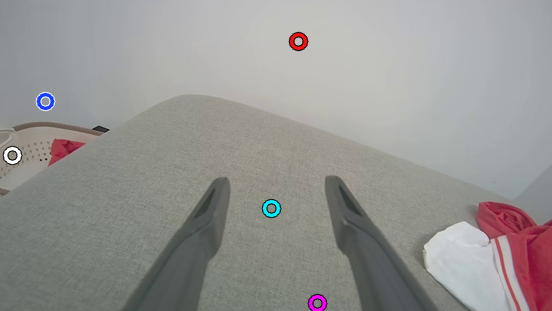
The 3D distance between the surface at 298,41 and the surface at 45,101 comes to 861 millimetres.
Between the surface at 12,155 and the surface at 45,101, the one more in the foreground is the surface at 12,155.
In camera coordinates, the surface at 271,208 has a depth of 266 millimetres.
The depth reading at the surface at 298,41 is 588 millimetres.
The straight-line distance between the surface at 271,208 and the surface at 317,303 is 104 millimetres.
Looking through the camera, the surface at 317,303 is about 199 millimetres away.
